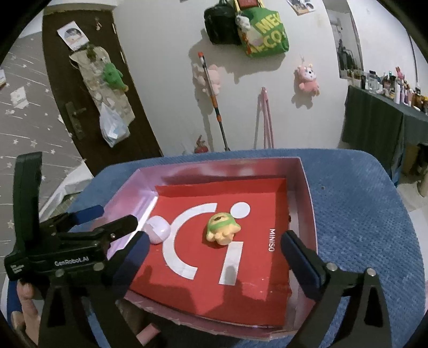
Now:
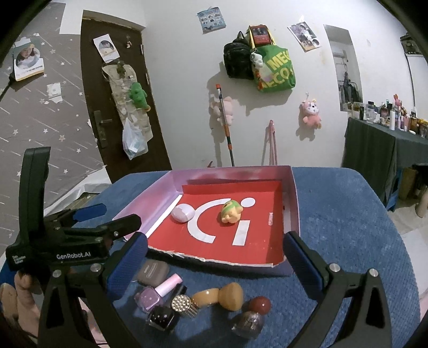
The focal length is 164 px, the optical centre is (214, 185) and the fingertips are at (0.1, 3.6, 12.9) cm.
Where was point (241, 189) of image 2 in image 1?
[231, 190]
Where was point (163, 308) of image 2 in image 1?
out of view
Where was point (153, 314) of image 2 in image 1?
out of view
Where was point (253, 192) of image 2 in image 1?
[247, 193]
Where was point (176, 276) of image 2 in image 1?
[153, 327]
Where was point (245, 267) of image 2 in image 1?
[233, 336]
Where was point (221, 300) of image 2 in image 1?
out of view
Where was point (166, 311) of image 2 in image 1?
out of view
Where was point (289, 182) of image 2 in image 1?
[298, 180]
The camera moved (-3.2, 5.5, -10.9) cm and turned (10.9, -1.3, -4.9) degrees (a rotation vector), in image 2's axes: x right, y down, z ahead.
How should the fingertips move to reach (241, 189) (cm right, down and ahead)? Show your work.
In image 1: (231, 190)
Lens distortion: small
With the camera's turn undone = (231, 190) rotated by (-10.9, 1.3, 4.9) degrees = (233, 223)
Disparity in y = 223 - 189 = 34 px
Pixels from centre = 223 - 185 = 38 px
Depth = (focal length · move down - pixels from centre · move ahead) / disparity = (164 · 5.5 - 38 · (-10.9)) / 34 = (902 - (-414.2)) / 34 = 1316.2 / 34 = 38.7 cm
Right of the camera = (x - centre x) · depth / focal length = (241 - 214) · 38.7 / 164 = 6.4 cm
Down from the camera = (y - centre y) · depth / focal length = (189 - 185) · 38.7 / 164 = 0.9 cm
Offset = (right, down, depth) - fingertips = (6.4, 0.9, 38.7) - (0.1, 3.6, 12.9) = (6.3, -2.7, 25.8) cm
Is that point where the fingertips would close? no
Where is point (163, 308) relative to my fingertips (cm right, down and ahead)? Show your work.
In image 1: out of view, so can't triangulate
Depth ≈ 16.1 cm
Right of the camera ≈ -6.6 cm
Down from the camera ≈ 15.8 cm
Offset = (right, down, depth) - fingertips = (-6.6, 15.8, 16.1) - (0.1, 3.6, 12.9) = (-6.7, 12.2, 3.2) cm
Is that point where the fingertips would close? no
